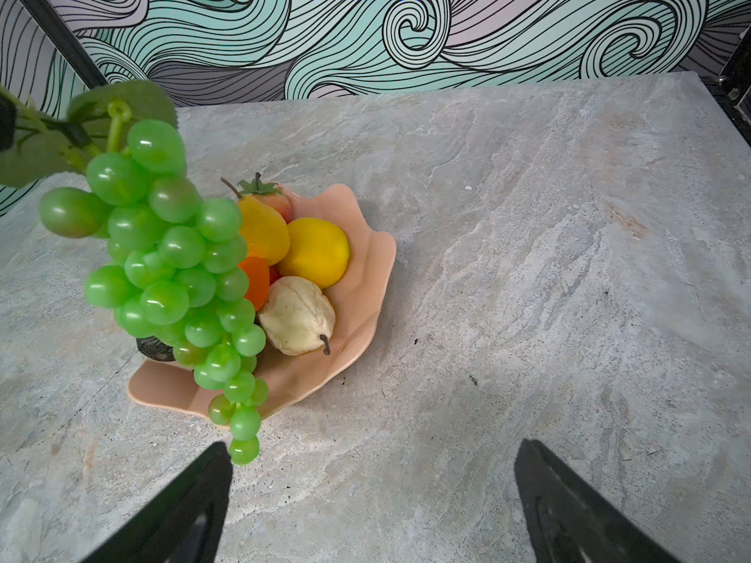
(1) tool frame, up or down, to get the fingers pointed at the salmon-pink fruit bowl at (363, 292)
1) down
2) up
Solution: 1)
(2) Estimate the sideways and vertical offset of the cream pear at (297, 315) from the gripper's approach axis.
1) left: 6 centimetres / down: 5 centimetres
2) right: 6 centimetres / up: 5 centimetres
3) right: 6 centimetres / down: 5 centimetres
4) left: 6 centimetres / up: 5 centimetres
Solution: 1)
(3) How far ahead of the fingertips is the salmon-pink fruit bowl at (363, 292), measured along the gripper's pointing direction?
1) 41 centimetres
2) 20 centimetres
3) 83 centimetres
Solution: 2)
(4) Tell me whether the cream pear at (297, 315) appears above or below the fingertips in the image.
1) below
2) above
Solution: 2)
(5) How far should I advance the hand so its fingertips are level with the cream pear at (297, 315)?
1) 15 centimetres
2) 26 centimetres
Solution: 1)
